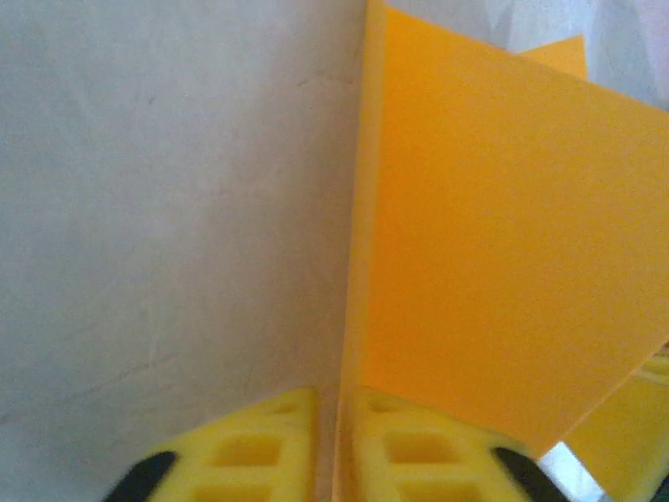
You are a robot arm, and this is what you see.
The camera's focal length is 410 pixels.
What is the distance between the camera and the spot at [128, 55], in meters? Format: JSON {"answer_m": 0.064}
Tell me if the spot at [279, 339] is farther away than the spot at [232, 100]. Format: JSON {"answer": true}
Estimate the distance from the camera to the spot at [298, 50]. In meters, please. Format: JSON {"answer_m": 0.083}
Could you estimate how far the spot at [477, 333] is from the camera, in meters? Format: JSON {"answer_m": 0.108}
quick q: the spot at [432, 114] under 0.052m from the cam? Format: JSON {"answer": false}
